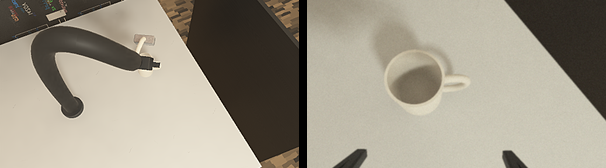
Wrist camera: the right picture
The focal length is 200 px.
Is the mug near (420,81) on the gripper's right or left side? left
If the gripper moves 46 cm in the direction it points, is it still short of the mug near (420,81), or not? nope
